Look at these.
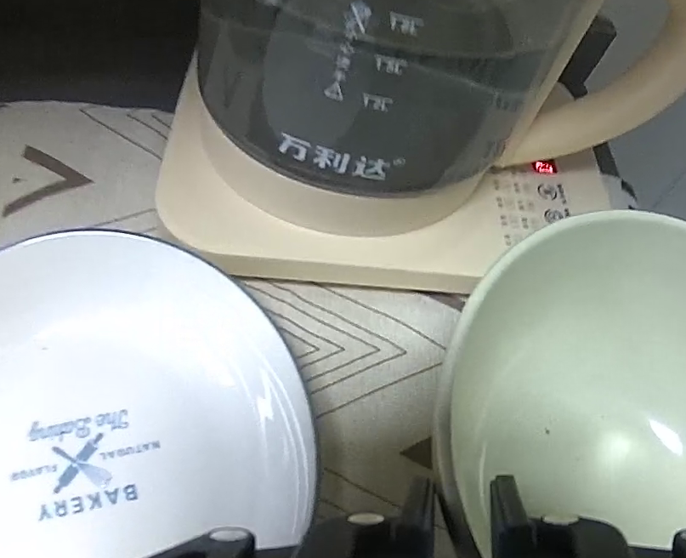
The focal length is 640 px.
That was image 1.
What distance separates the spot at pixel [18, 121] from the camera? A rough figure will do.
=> 12 in
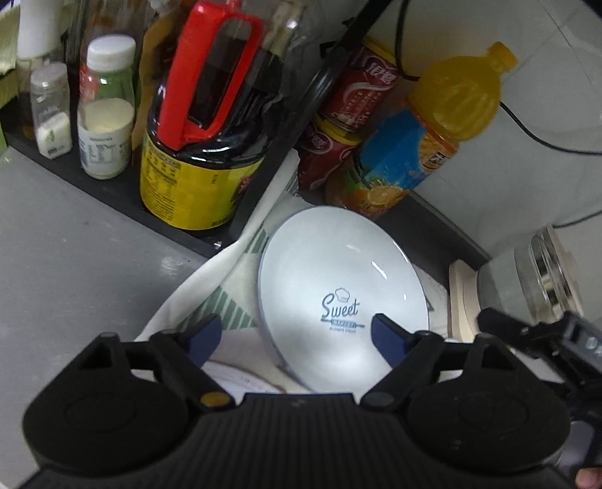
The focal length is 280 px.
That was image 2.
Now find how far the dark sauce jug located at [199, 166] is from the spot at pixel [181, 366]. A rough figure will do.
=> 5 in
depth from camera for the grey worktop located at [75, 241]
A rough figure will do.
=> 8 in
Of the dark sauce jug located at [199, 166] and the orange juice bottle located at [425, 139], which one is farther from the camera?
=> The orange juice bottle
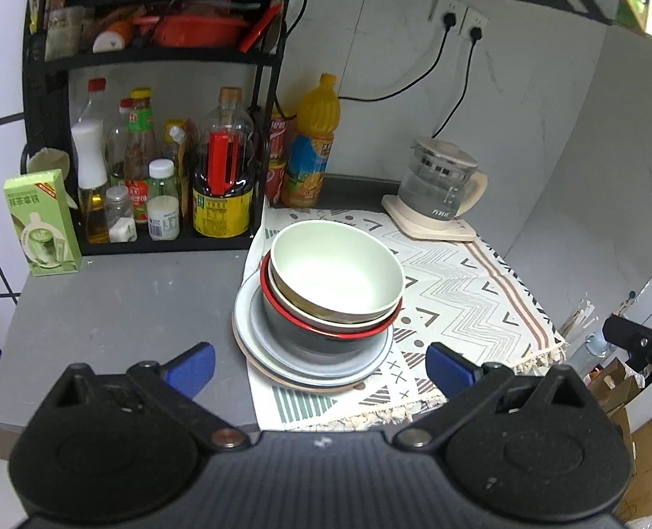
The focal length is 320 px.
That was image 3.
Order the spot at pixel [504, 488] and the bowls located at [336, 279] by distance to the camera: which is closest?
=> The spot at pixel [504, 488]
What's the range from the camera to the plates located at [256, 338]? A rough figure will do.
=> 14 in
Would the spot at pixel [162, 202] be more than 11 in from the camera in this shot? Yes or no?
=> Yes
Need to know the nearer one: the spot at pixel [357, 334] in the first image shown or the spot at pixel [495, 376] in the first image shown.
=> The spot at pixel [495, 376] in the first image shown
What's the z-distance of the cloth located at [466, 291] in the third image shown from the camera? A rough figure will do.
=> 23 in
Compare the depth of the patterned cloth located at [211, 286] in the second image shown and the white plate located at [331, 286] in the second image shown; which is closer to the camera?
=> The patterned cloth
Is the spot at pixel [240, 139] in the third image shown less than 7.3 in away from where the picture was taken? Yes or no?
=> No
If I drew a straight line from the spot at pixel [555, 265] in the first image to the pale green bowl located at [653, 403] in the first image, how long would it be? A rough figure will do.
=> 3 in
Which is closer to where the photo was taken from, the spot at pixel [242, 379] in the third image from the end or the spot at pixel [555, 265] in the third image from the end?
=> The spot at pixel [555, 265] in the third image from the end
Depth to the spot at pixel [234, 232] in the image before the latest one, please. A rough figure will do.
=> 8 in
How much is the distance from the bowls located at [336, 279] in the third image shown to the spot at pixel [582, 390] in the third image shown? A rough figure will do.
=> 14 in
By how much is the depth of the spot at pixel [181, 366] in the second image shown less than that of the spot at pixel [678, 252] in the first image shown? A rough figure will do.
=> 5 in
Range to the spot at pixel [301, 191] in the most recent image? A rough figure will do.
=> 25 in
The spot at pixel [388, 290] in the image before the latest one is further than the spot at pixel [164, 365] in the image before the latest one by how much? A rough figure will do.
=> 9 in
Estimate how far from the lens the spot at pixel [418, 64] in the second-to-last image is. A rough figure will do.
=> 9 in
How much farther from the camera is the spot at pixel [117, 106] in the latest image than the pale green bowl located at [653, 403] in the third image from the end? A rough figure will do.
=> 9 in
